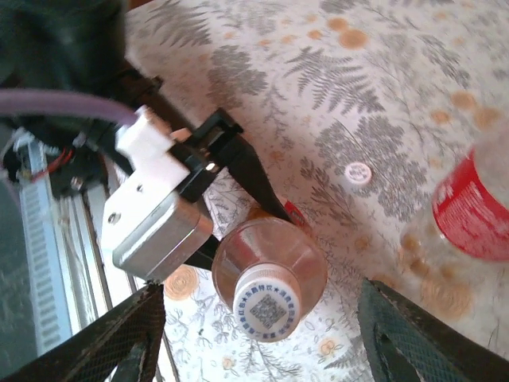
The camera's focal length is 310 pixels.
If someone blew on the red-labelled bottle @ x=473, y=208 from the side facing the middle of the photo, which way would it drift in the image, right or left? Right
If the amber-brown bottle @ x=271, y=255 and the red-labelled bottle @ x=473, y=208 exchange spots in this image, where does the amber-brown bottle @ x=271, y=255 sit relative to the red-labelled bottle @ x=473, y=208, left or right? Right
